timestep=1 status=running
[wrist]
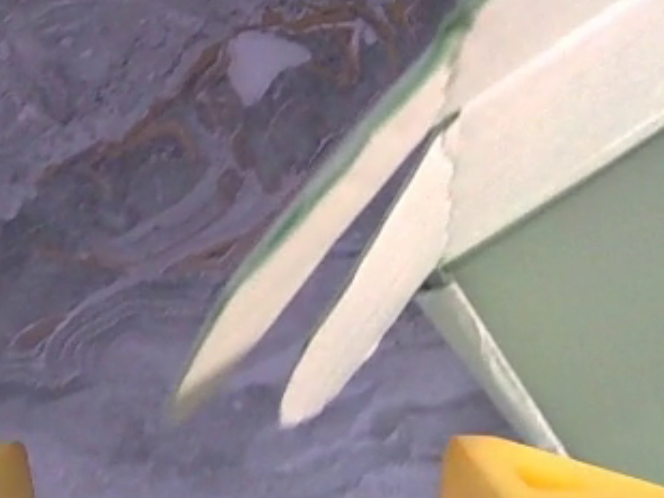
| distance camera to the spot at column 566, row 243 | 22.0cm |
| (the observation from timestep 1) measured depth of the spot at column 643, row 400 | 22.0cm |
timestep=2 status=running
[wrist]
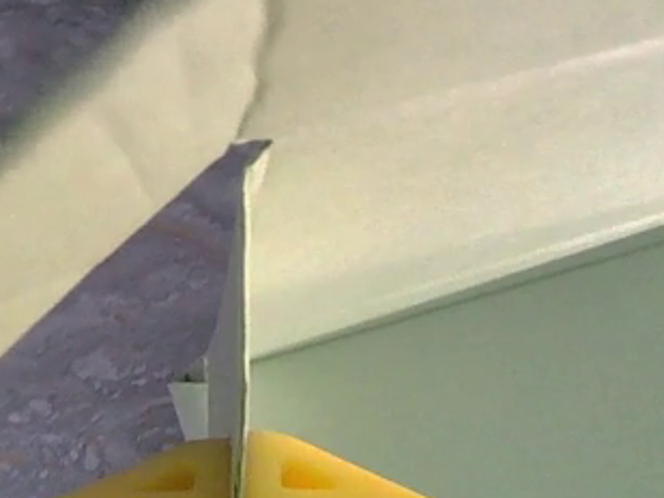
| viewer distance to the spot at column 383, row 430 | 20.3cm |
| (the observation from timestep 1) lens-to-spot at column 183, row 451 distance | 22.2cm |
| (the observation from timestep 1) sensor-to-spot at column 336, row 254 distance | 22.2cm |
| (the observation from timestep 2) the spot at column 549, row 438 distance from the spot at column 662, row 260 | 5.5cm |
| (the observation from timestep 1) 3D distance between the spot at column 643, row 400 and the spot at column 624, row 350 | 1.3cm |
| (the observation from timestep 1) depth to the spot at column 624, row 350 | 22.0cm |
